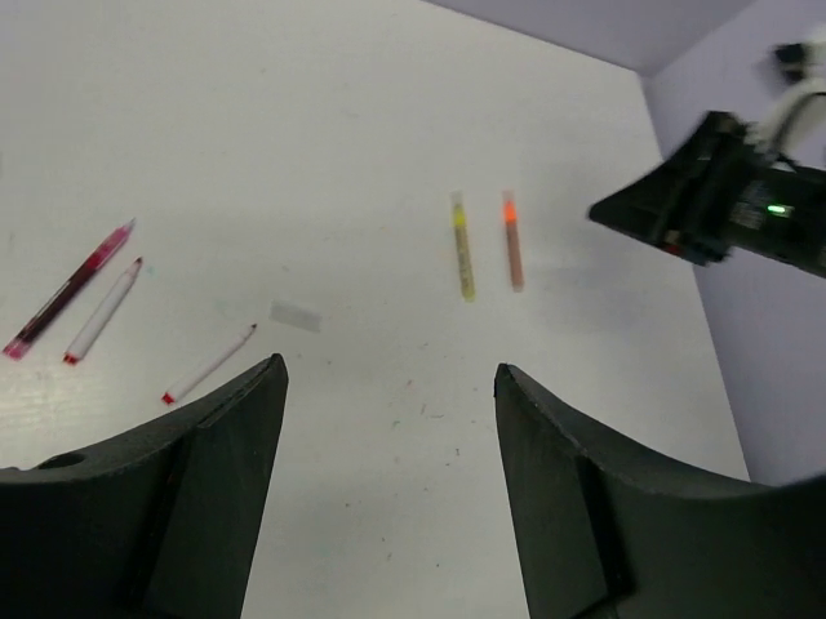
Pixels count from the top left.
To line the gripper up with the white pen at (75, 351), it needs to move 22 centimeters left.
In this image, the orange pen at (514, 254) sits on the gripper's right.
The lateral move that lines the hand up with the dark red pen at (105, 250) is 22 centimeters left.
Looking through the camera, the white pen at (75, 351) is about 34 centimeters away.
